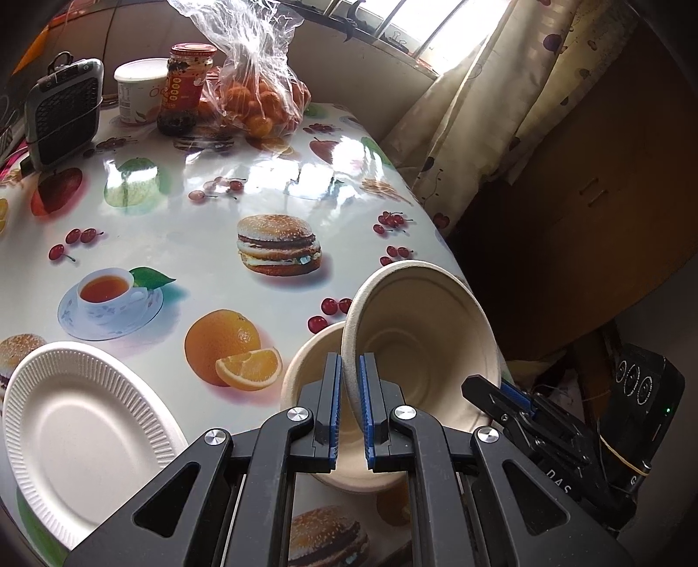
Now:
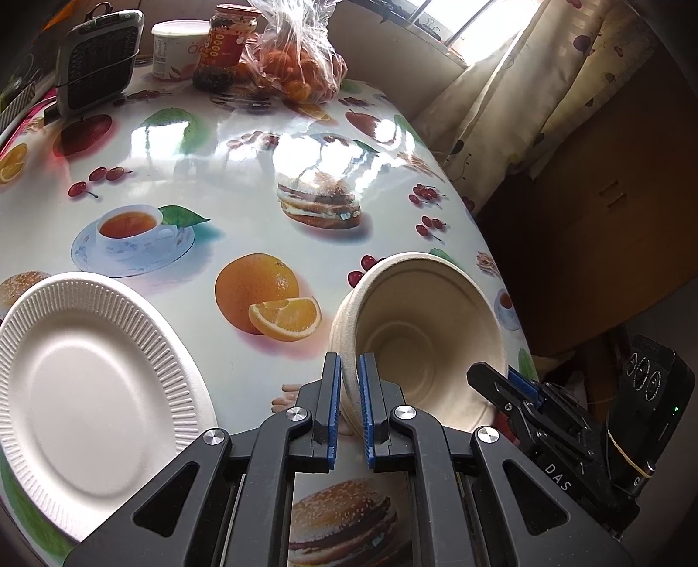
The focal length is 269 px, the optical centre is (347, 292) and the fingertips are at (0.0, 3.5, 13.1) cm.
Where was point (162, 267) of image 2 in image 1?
[137, 329]
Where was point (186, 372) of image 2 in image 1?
[165, 426]
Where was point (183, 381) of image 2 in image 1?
[163, 434]
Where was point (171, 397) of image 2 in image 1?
[155, 446]
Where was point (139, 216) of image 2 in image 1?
[113, 280]
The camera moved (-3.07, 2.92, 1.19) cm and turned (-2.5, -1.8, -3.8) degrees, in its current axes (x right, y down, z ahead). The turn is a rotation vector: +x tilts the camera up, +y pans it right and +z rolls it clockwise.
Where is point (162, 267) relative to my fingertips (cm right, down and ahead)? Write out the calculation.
In image 1: (137, 329)
Lens distortion: too large to triangulate
Estimated depth ≈ 15.9 cm
Right of the camera ≈ -13.2 cm
Down from the camera ≈ -1.8 cm
From the fingertips = (right, down, depth) − fingertips = (-13.2, -1.8, 15.9) − (0.0, 3.5, 13.1) = (-13.2, -5.3, 2.8) cm
If I closed now, would that point be between the fingertips? no
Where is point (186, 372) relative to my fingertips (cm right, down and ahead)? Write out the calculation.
In image 1: (165, 426)
Lens distortion: too large to triangulate
Estimated depth ≈ 12.1 cm
Right of the camera ≈ -8.6 cm
Down from the camera ≈ 4.3 cm
From the fingertips = (right, down, depth) − fingertips = (-8.6, 4.3, 12.1) − (0.0, 3.5, 13.1) = (-8.6, 0.8, -1.0) cm
If I closed now, would that point be between the fingertips? no
